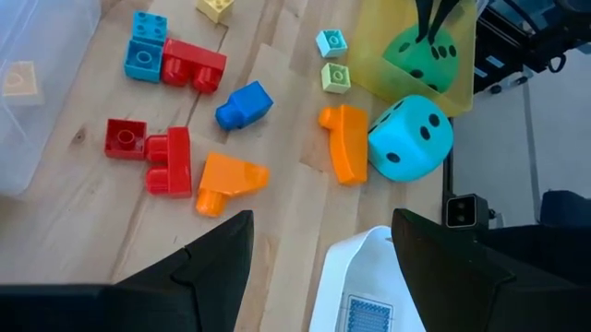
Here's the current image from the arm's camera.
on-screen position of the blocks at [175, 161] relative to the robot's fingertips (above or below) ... above
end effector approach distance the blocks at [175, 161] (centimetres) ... 16
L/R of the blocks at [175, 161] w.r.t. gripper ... left
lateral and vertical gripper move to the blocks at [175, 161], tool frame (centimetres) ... left by 12, down by 3
